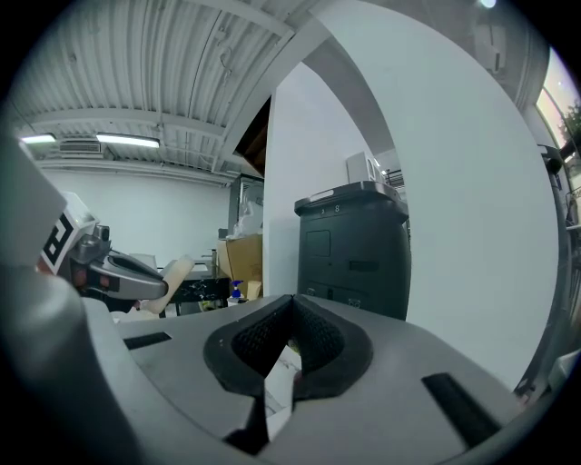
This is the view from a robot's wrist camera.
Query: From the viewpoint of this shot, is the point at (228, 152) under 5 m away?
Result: Yes.
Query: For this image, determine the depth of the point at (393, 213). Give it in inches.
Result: 19.0 in.
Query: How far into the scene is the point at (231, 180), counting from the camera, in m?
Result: Somewhere near 3.165 m.
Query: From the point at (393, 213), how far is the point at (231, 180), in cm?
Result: Straight line: 349.4 cm.
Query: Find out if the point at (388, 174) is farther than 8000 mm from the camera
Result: No.
